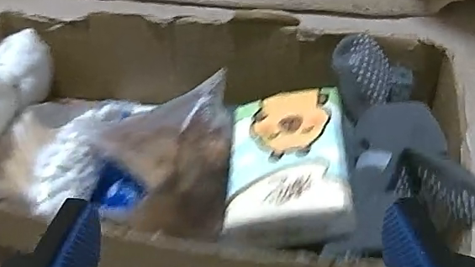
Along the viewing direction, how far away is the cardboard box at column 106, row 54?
The depth is 287 millimetres.

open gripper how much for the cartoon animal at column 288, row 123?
33 millimetres wide.

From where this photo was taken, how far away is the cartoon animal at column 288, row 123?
About 210 millimetres from the camera.

